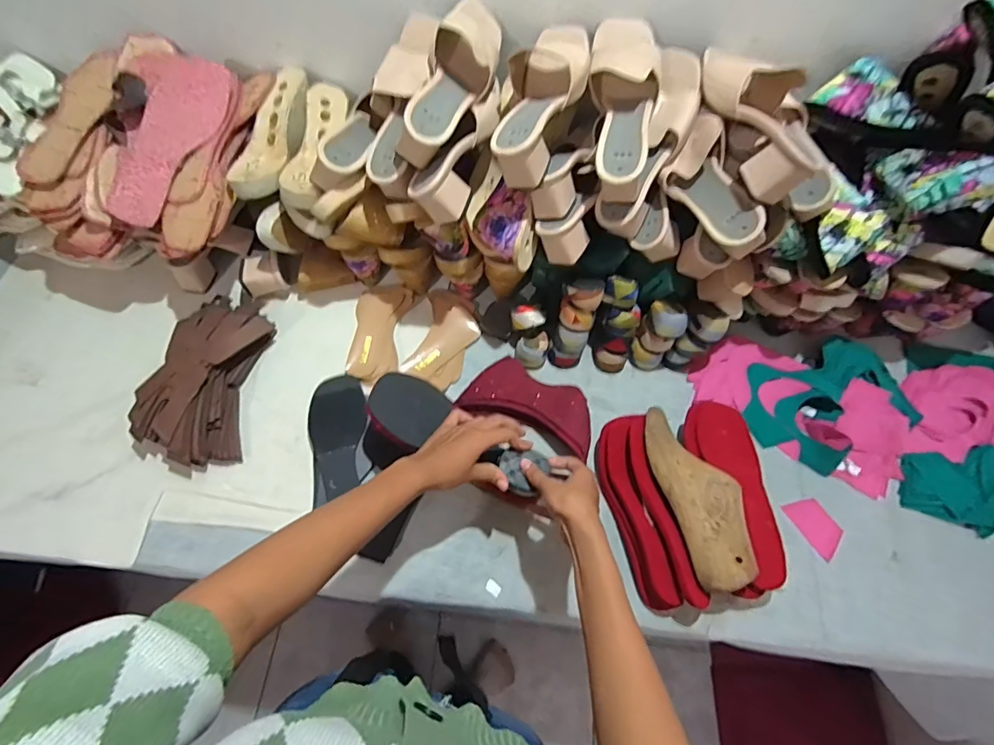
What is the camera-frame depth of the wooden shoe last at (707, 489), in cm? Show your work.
Edges: (656, 407), (735, 592)
Physical size across the view ≈ 25.7 cm
Size in the image = √((735 − 656)² + (592 − 407)²) = 201 px
Focal length ≈ 480 px
Depth = focal length × physical size / size in the image = 480 × 25.7 / 201 = 61.4 cm
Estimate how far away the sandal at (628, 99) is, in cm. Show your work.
Edges: (630, 18), (613, 202)
Physical size across the view ≈ 23.3 cm
Size in the image = √((630 − 613)² + (202 − 18)²) = 185 px
Depth = focal length × physical size / size in the image = 480 × 23.3 / 185 = 60.5 cm
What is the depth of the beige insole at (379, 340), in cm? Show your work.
Edges: (391, 284), (366, 384)
Physical size across the view ≈ 16.6 cm
Size in the image = √((391 − 366)² + (384 − 284)²) = 103 px
Depth = focal length × physical size / size in the image = 480 × 16.6 / 103 = 77.4 cm
